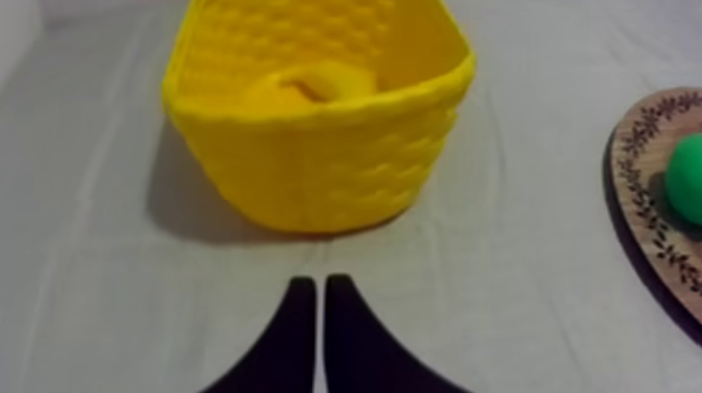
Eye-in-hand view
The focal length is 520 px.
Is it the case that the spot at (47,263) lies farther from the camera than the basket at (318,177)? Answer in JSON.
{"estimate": true}
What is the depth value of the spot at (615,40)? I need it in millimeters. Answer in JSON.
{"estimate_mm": 557}
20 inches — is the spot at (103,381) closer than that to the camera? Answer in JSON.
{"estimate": true}
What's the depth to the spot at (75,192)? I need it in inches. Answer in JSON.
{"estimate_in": 16.4}
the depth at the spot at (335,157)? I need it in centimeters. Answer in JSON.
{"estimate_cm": 29.9}
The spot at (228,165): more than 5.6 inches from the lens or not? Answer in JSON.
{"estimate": true}
